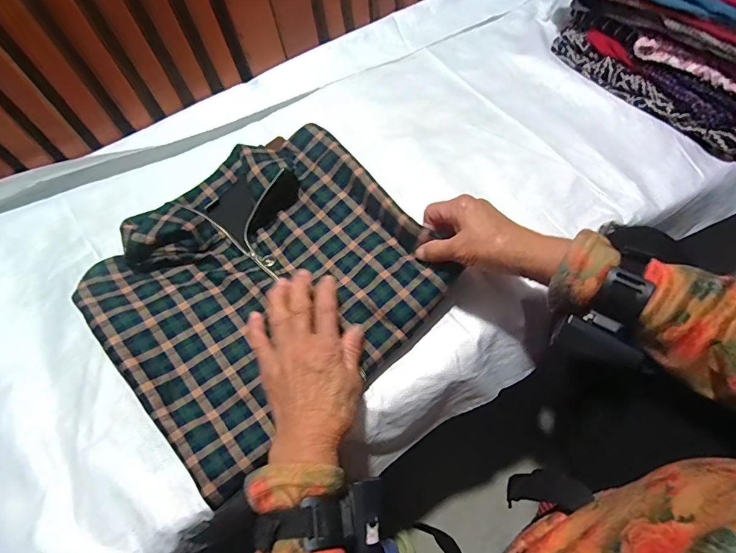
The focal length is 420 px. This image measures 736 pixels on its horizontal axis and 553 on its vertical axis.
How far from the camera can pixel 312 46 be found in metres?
0.638

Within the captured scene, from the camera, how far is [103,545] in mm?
377

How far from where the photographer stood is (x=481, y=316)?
18.15 inches

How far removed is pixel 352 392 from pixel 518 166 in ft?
1.241

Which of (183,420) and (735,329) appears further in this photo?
(183,420)

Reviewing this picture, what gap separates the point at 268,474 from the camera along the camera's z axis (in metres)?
0.318

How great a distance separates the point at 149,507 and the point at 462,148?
1.799ft

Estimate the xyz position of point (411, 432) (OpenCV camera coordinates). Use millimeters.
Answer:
(52, 183, 476)

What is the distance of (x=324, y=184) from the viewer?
513 millimetres

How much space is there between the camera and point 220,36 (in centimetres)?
56.8

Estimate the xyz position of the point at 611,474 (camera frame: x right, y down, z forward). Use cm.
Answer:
(43.3, 35.1, 70.6)

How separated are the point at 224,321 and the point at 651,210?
1.714 feet

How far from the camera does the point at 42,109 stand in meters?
0.521

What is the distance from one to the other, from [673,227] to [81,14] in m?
0.747

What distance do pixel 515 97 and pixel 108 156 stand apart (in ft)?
1.827

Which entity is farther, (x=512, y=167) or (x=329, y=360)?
(x=512, y=167)

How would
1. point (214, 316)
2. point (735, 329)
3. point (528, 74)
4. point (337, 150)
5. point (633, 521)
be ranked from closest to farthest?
point (633, 521), point (735, 329), point (214, 316), point (337, 150), point (528, 74)

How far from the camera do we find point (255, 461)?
1.245 ft

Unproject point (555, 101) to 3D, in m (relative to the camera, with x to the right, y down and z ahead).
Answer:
(0.266, -0.244, 0.600)

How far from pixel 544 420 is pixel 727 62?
59.6cm

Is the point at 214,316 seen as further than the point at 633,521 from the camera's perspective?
Yes

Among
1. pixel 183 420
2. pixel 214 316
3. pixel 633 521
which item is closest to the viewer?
pixel 633 521

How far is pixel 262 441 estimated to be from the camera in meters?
0.385
